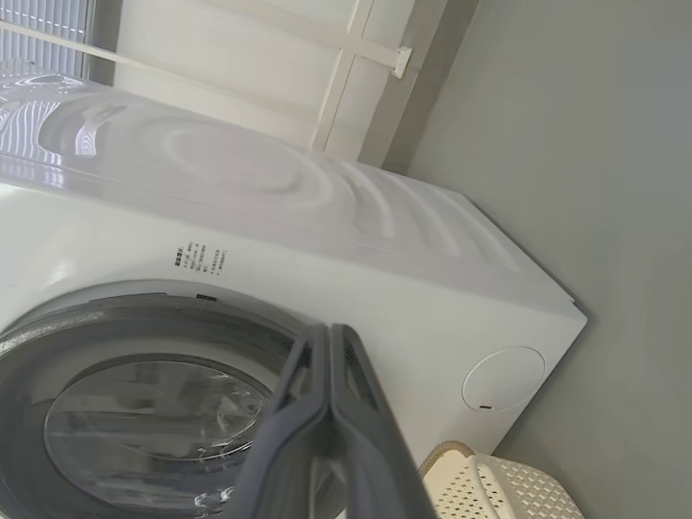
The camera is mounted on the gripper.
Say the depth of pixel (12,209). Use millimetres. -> 383 mm
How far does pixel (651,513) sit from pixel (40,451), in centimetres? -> 65.4 cm
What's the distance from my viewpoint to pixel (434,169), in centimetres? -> 109.2 cm
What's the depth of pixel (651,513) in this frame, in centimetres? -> 46.3 cm
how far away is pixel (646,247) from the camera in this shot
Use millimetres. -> 537 mm
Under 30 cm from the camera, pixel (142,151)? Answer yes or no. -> no
